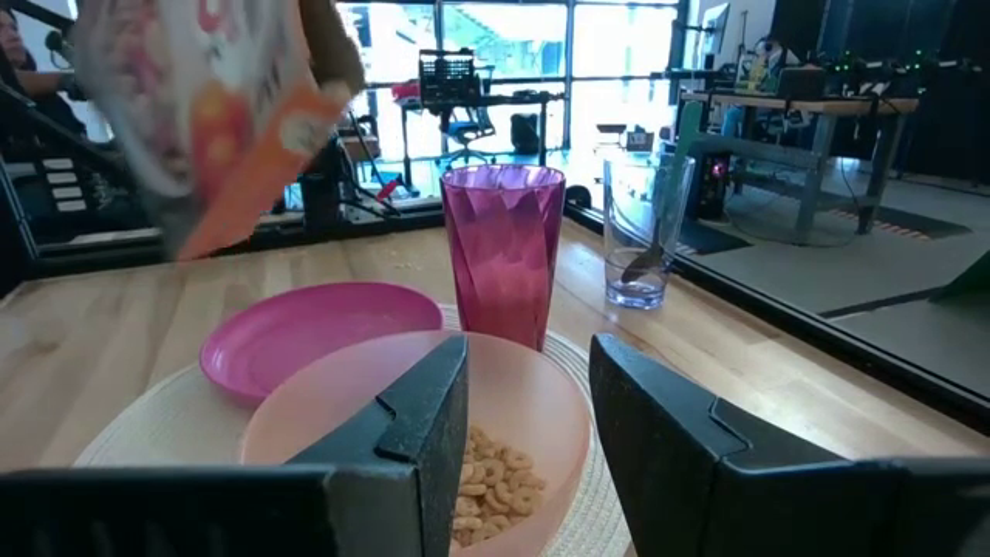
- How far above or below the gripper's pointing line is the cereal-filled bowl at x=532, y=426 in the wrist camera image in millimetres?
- down 127 millimeters
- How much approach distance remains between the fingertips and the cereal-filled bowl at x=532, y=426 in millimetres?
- 147 millimeters
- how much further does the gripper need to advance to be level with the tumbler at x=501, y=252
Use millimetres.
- 229 millimeters
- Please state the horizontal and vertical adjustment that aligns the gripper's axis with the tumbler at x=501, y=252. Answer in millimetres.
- left 4 millimeters and down 47 millimeters
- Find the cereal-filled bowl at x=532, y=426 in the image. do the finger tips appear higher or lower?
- higher
